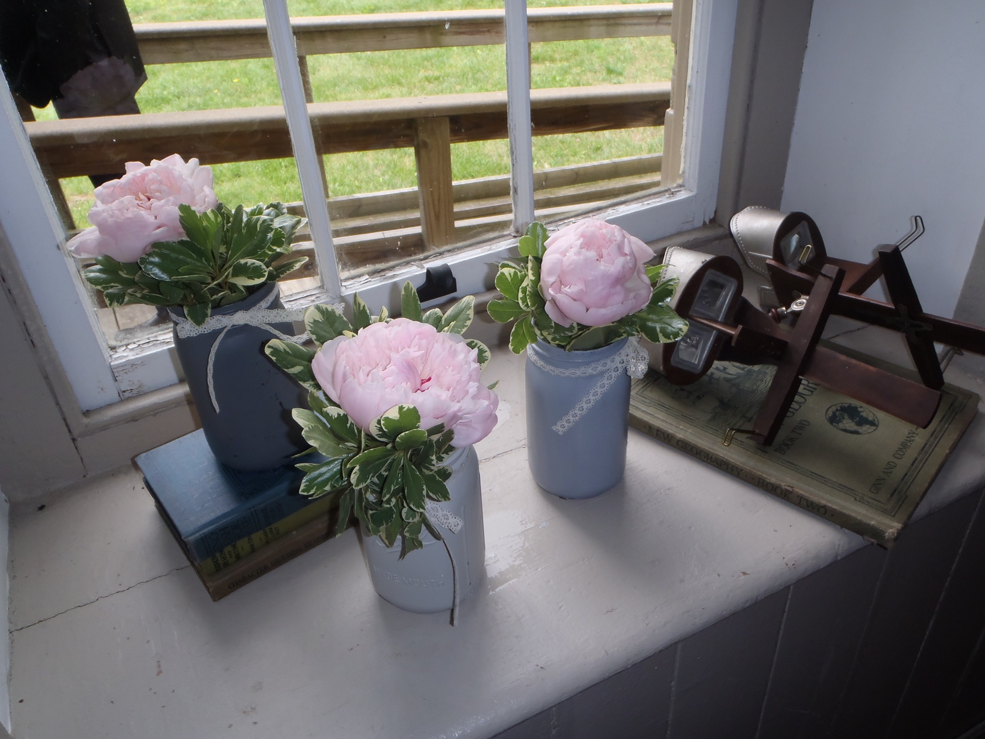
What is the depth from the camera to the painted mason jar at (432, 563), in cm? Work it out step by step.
Opposite edges: (455, 449), (455, 623)
Actual size parallel to the image plane ~ 12.3 cm
Size in pixels = 623 - 449 = 174 px
Focal length ~ 800 px
Distance = focal length * actual size / size in pixels = 800 * 12.3 / 174 = 56.6 cm
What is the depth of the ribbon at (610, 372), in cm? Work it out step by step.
Opposite edges: (528, 356), (648, 356)
Actual size parallel to the image plane ~ 9.5 cm
Size in pixels = 648 - 528 = 120 px
Distance = focal length * actual size / size in pixels = 800 * 9.5 / 120 = 63.3 cm
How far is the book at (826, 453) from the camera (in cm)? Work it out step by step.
Opposite edges: (649, 369), (923, 497)
Actual size parallel to the image plane ~ 27.6 cm
Size in pixels = sqrt((923 - 649)**2 + (497 - 369)**2) = 302 px
Distance = focal length * actual size / size in pixels = 800 * 27.6 / 302 = 73.1 cm
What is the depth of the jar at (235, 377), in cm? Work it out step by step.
Opposite edges: (225, 305), (268, 468)
Actual size parallel to the image plane ~ 12.9 cm
Size in pixels = sqrt((268 - 225)**2 + (468 - 305)**2) = 169 px
Distance = focal length * actual size / size in pixels = 800 * 12.9 / 169 = 61.1 cm
